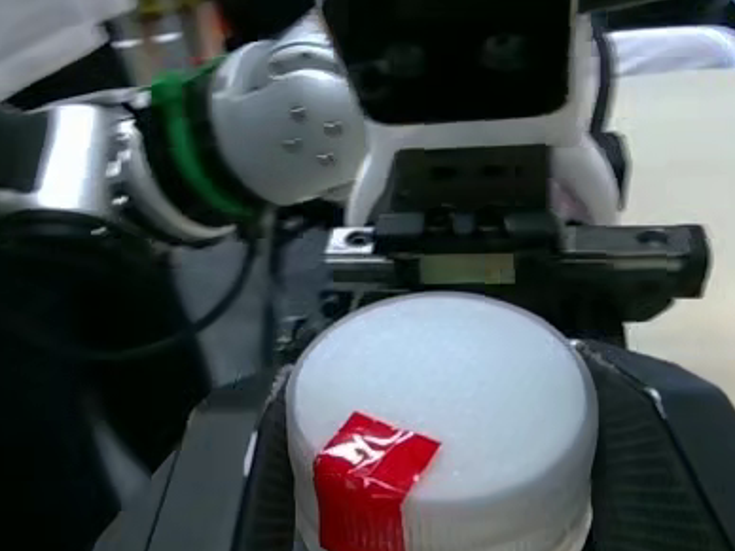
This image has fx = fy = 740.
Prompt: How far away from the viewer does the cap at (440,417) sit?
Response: About 8.3 cm.

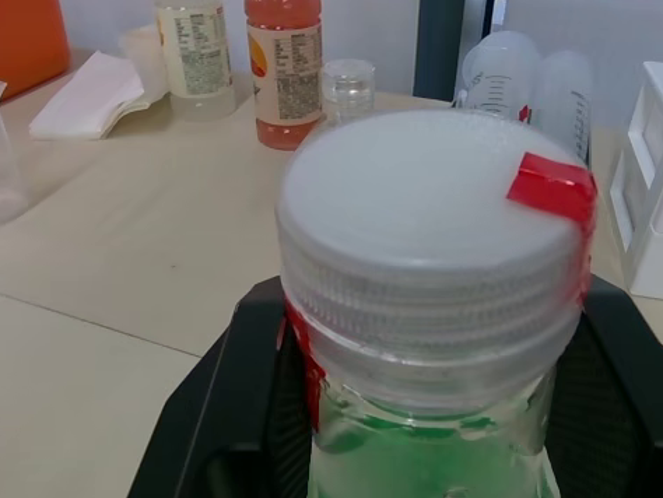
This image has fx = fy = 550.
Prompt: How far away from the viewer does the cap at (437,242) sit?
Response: About 5.6 cm.

